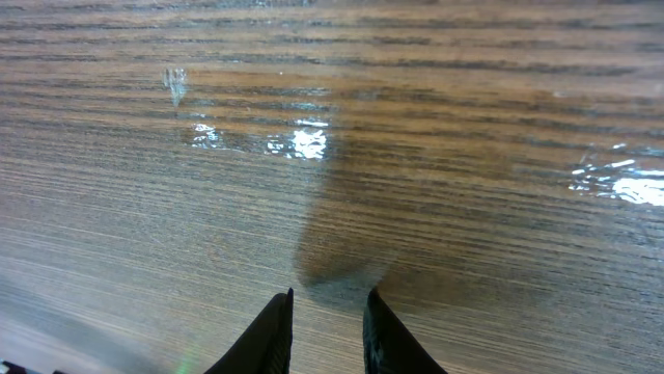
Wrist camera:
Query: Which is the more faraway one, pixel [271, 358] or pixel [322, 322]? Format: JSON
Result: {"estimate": "pixel [322, 322]"}
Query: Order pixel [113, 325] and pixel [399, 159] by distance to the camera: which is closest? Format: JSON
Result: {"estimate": "pixel [399, 159]"}
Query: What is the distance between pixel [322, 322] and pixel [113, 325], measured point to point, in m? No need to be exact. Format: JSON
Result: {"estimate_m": 0.14}
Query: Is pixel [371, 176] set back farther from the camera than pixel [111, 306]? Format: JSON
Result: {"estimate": false}
